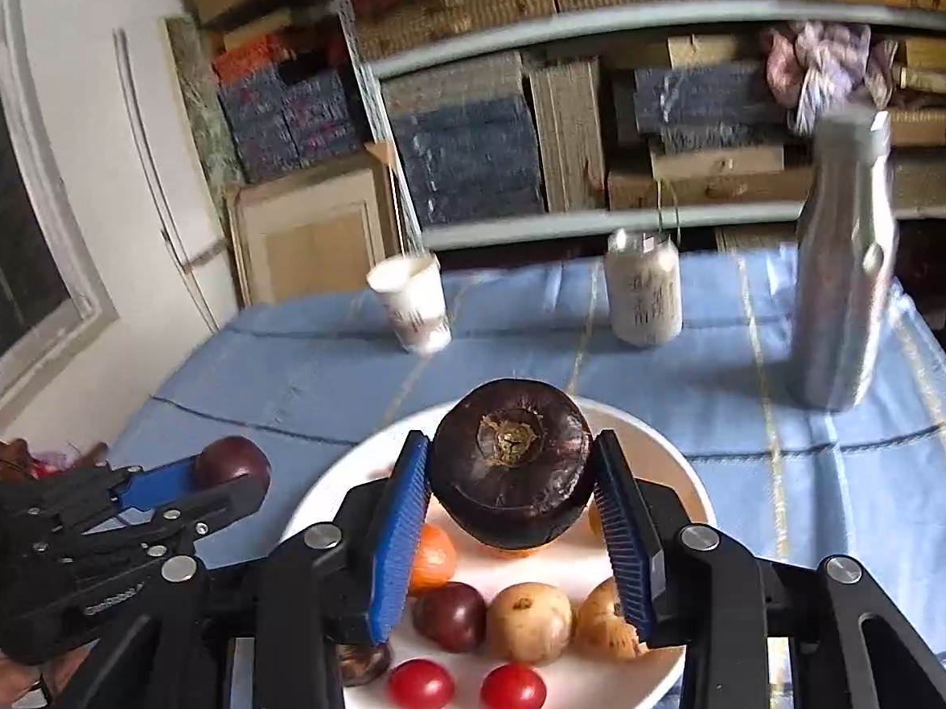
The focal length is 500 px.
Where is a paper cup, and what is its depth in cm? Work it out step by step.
Pixel: (405, 280)
Opposite edges: (399, 255), (417, 353)
Span in pixels = √((417 − 399)² + (353 − 255)²) = 100 px
Physical span ≈ 10.4 cm
Distance = focal length × physical span ÷ span in pixels = 500 × 10.4 ÷ 100 = 52.0 cm
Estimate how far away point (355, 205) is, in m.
1.32
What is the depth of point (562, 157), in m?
1.27
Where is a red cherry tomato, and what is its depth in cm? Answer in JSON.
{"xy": [512, 690], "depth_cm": 17.6}
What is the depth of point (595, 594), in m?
0.21
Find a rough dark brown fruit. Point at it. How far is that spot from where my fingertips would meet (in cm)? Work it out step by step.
Where the fingertips would meet: at (517, 455), depth ≈ 12.9 cm
Rough dark brown fruit: at (512, 480), depth ≈ 10.9 cm
Ahead = object depth − fingertip depth = 10.9 − 12.9 = -2.0 cm
Right of the fingertips ≈ -0.1 cm
Down from the fingertips ≈ 0.0 cm
Distance = √(ahead² + right² + down²) = √((-2.0)² + (-0.1)² + 0.0²) = 2.0 cm
